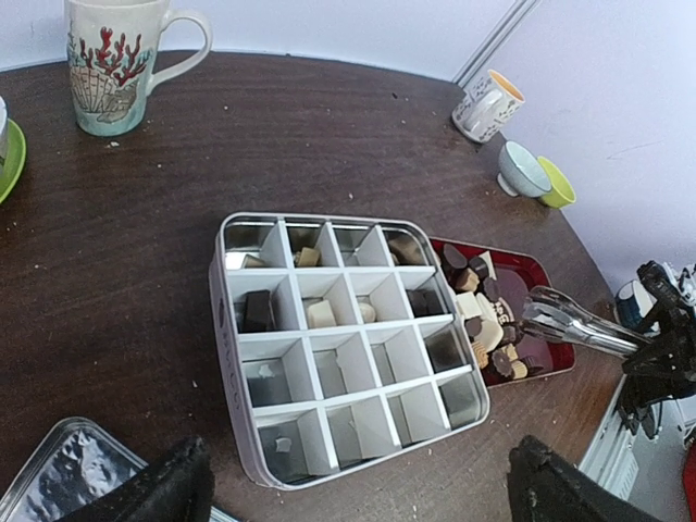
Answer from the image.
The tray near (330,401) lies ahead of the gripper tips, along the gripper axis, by 10 cm.
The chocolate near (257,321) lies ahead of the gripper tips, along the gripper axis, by 14 cm.
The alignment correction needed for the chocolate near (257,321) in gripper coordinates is 7 cm to the left and 4 cm down.
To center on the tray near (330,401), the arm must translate left.
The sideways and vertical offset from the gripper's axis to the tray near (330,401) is 2 cm to the left and 7 cm down.
